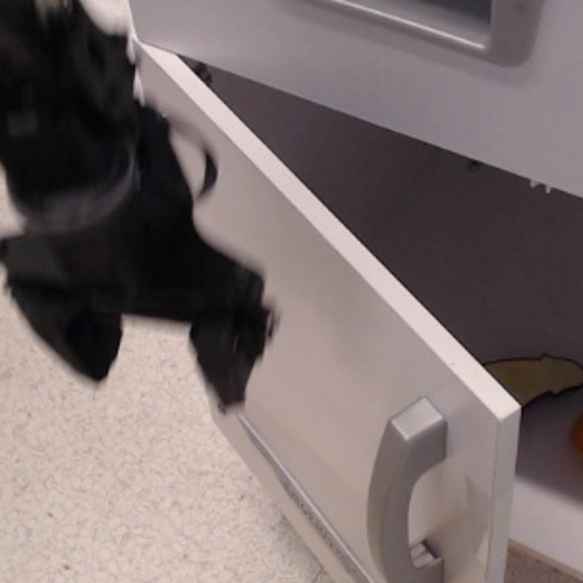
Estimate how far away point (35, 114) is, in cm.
32.7
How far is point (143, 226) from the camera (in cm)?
37.8
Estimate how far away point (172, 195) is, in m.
0.394
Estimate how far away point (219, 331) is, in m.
0.388
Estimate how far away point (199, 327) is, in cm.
39.4
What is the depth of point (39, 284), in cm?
41.2
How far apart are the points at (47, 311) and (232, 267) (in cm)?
7.3
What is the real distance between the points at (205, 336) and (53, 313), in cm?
5.9
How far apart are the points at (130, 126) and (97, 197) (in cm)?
2.3
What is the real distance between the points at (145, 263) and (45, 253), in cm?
4.3
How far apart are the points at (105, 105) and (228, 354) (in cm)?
10.3
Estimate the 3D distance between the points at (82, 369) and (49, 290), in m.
0.042
